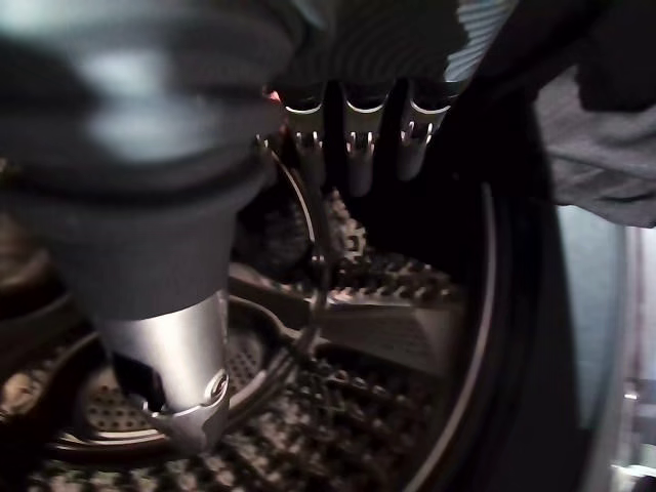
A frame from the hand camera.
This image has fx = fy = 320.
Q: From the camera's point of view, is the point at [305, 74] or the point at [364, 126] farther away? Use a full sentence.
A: Of the point at [364, 126] and the point at [305, 74], the more distant from the viewpoint is the point at [364, 126].
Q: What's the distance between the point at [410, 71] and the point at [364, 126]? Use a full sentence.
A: The point at [410, 71] and the point at [364, 126] sit about 48 millimetres from each other.
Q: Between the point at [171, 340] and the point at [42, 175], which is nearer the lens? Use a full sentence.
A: Comparing the point at [42, 175] with the point at [171, 340], the nearer to the camera is the point at [42, 175].
